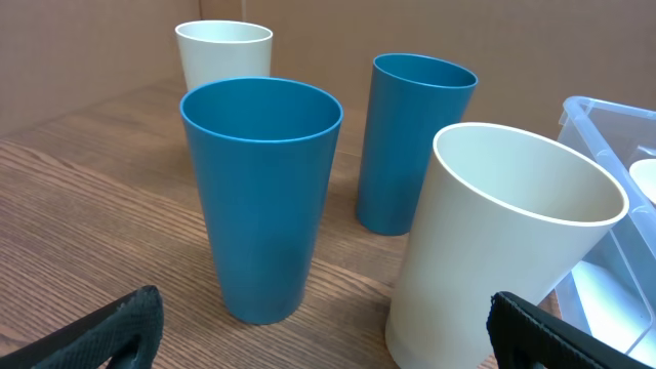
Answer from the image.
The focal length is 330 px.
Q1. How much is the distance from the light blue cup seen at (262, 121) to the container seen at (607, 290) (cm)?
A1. Around 36.2 cm.

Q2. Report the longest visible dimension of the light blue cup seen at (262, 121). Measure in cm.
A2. around 16.7 cm

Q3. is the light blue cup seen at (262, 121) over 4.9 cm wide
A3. yes

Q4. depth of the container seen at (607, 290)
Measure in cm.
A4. That's 32.2 cm.

